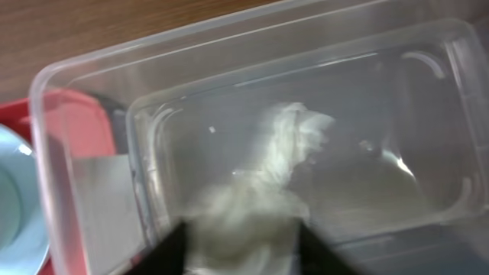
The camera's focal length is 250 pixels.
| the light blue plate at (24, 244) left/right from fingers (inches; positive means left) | +8 |
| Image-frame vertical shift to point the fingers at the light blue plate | down |
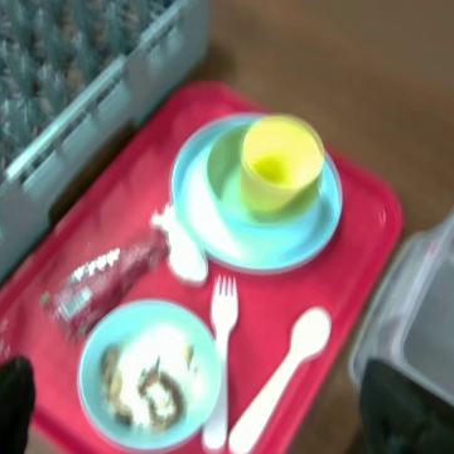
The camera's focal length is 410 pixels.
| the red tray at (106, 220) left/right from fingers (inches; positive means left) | +4 |
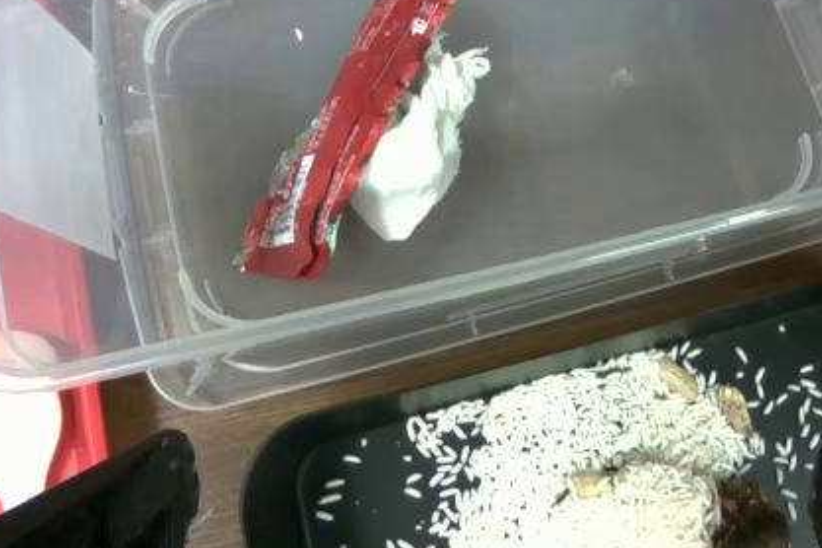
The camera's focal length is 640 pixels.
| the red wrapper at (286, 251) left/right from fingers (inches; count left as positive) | +3 |
